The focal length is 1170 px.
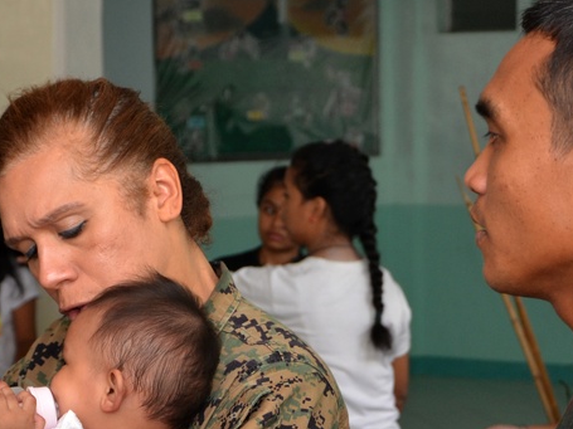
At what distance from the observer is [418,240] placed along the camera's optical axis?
7.56 meters

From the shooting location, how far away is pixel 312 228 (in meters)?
3.61

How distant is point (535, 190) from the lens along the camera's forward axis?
4.53 feet

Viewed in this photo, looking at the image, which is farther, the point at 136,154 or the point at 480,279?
the point at 480,279

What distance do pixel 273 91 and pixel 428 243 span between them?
1.45 metres

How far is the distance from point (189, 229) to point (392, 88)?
5.75 metres

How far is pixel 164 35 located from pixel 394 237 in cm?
202

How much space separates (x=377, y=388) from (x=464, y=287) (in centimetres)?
402

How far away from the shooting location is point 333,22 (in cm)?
720

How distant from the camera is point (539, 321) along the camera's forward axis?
7162 mm

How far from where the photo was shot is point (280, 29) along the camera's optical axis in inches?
277

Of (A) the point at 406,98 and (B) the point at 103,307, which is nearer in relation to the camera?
(B) the point at 103,307

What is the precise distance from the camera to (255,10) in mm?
6965

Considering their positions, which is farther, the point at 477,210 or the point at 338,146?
the point at 338,146

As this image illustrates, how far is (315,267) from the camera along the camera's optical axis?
11.4 ft

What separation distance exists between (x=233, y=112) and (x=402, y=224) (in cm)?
141

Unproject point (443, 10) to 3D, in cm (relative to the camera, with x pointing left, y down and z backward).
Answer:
(-99, -129, -736)

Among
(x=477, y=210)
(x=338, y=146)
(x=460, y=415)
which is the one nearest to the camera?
(x=477, y=210)

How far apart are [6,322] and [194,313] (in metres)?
2.45

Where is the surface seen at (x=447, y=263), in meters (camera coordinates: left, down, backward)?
(-1.03, 0.31, -7.46)

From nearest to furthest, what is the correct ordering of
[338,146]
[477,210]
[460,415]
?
[477,210] → [338,146] → [460,415]

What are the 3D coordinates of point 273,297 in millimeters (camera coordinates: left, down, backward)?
(37, 246, -3467)

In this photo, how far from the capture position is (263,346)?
166 cm
